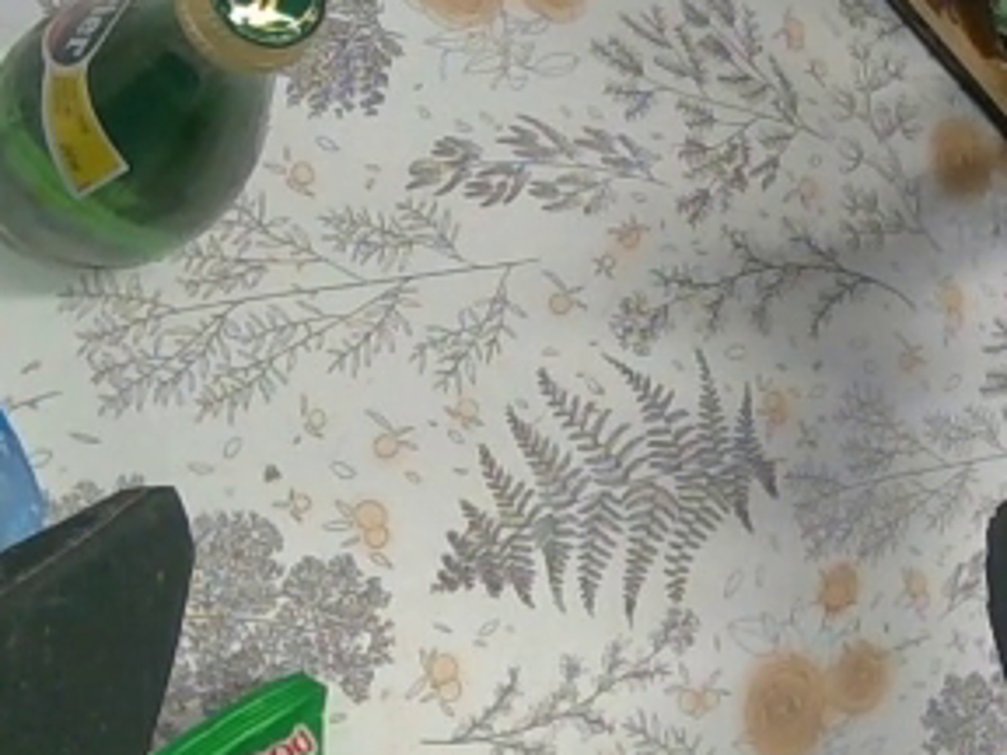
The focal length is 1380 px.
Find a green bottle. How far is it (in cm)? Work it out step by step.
Position in the image: (127, 110)
Edges: (30, 34), (264, 143)
Span in pixels = √((264 − 30)² + (143 − 34)²) = 258 px
Physical span ≈ 6.2 cm
Depth = focal length × physical span / span in pixels = 1380 × 6.2 / 258 = 33.2 cm
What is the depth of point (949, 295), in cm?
62.3
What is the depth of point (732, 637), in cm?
54.2
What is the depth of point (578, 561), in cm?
50.7
